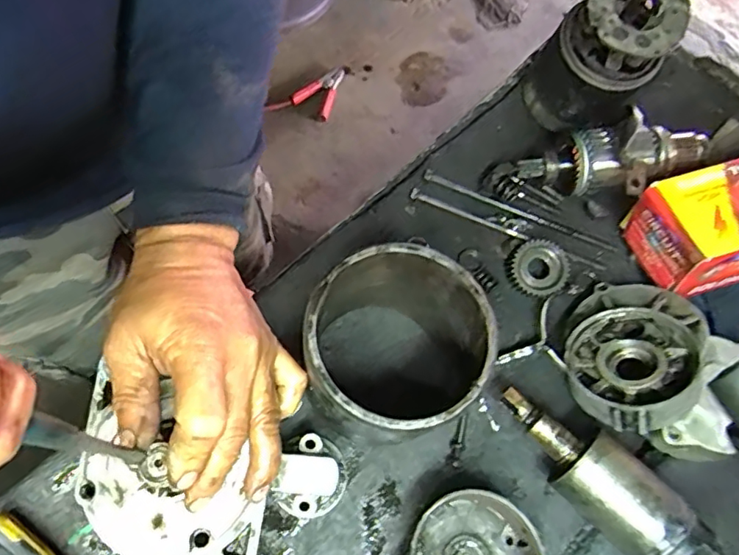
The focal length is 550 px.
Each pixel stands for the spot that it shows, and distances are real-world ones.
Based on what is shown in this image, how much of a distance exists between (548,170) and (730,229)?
0.130 meters

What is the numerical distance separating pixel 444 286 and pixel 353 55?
1.272 m

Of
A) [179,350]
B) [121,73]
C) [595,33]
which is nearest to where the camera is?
[179,350]

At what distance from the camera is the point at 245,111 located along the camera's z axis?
0.327 m

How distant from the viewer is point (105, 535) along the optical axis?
30.4 centimetres

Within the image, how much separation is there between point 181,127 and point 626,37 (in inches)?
12.11

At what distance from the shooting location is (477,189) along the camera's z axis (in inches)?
18.47

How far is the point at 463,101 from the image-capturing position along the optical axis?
57.58 inches

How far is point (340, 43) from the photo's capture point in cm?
146.6

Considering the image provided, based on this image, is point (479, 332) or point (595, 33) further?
point (595, 33)

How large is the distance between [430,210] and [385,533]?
248mm

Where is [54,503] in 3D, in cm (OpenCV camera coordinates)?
(-21.8, 15.6, 36.8)

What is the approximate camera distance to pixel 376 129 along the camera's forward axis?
4.630 ft

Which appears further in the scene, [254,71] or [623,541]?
[623,541]

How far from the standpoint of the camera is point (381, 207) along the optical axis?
467mm

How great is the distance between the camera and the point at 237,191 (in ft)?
1.078

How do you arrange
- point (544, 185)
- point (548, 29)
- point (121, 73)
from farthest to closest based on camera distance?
point (548, 29), point (544, 185), point (121, 73)

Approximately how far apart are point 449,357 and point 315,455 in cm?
12.6

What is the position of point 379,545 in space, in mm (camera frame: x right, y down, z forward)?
(6, 182, 377)

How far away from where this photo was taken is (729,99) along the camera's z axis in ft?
1.678

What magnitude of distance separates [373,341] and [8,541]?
27.7 centimetres

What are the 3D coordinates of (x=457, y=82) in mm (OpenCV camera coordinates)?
(232, -517, 1489)

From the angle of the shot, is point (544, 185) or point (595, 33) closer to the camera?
point (595, 33)
